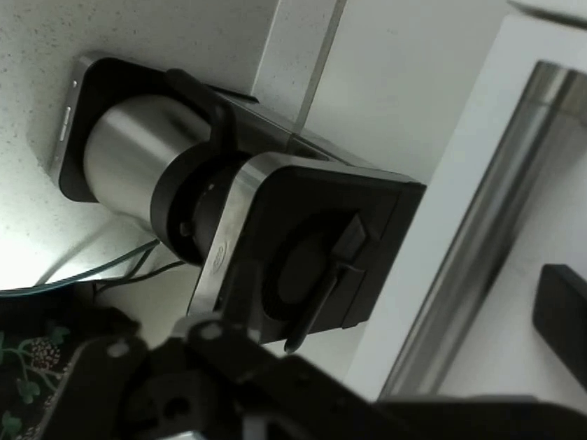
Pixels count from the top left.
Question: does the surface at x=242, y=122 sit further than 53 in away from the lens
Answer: Nope

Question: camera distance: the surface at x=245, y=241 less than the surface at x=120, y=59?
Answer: Yep

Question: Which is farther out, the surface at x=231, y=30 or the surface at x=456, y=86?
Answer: The surface at x=231, y=30

